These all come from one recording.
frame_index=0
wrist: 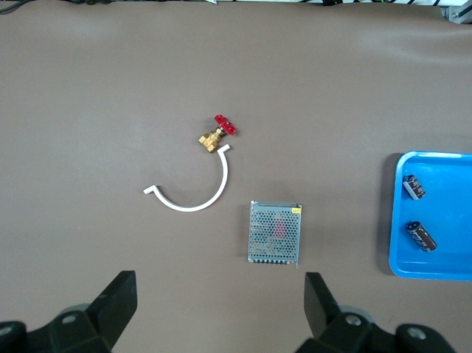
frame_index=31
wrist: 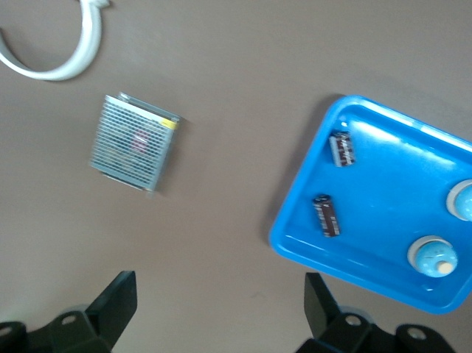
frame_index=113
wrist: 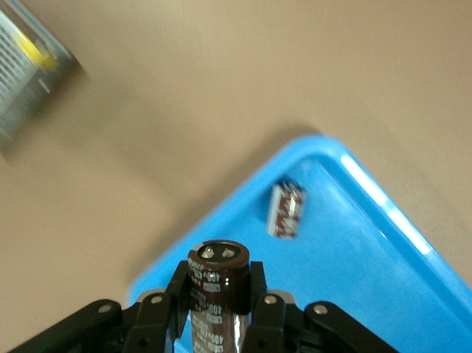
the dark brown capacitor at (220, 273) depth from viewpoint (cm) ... 12.5
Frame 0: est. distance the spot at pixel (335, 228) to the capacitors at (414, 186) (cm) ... 17.8
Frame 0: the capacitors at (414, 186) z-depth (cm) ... 57.9
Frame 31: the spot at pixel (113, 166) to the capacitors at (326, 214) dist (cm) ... 32.8
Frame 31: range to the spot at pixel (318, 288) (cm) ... 12.8
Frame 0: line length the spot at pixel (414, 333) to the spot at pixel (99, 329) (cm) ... 11.7
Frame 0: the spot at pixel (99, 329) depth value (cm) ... 11.4
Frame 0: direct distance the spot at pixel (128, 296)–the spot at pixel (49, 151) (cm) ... 58.6
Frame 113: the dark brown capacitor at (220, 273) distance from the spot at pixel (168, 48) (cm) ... 21.4
